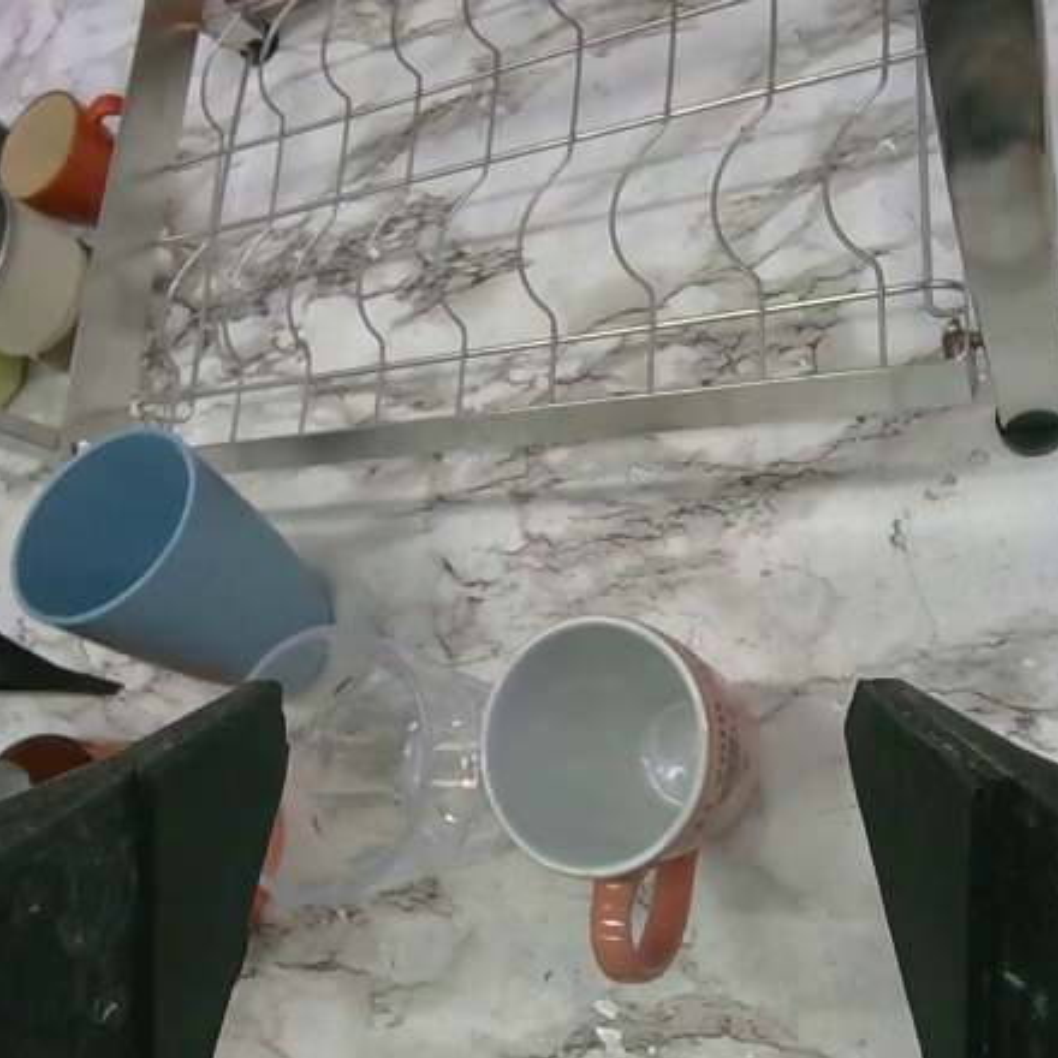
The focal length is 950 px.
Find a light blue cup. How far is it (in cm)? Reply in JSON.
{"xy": [133, 539], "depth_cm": 37.2}
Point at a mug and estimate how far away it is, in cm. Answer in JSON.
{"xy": [619, 746], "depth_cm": 31.2}
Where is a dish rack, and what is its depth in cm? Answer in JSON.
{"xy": [405, 227], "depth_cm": 44.3}
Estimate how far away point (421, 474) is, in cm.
40.8
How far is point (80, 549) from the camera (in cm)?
35.8
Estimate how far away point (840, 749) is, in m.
0.309
